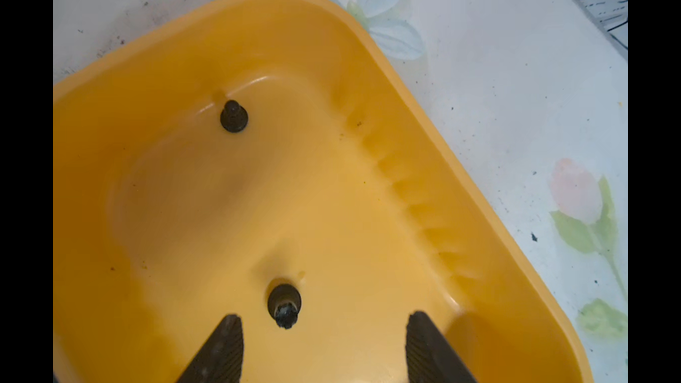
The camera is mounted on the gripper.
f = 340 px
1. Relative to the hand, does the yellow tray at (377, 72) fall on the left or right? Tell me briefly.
It's right for the yellow tray at (377, 72).
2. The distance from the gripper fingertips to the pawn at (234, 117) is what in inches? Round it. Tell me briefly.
It's 5 in.
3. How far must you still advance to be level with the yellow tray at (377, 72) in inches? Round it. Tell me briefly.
4 in ahead.
